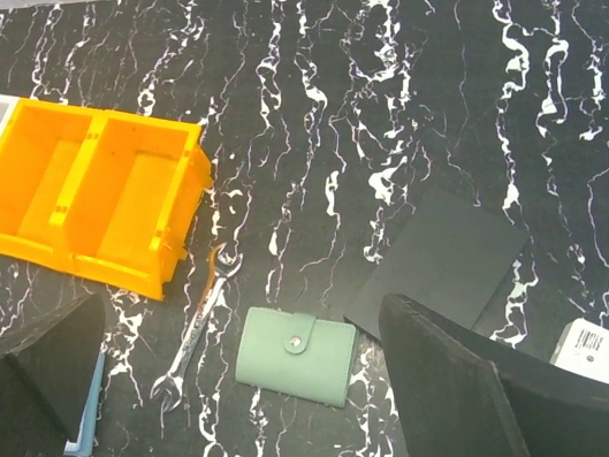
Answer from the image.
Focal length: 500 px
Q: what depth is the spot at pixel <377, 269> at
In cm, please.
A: 48.7 cm.
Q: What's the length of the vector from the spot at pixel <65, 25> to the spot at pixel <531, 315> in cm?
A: 70.9 cm.
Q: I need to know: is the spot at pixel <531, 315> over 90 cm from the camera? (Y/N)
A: N.
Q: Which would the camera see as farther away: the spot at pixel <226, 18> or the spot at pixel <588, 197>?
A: The spot at pixel <226, 18>.
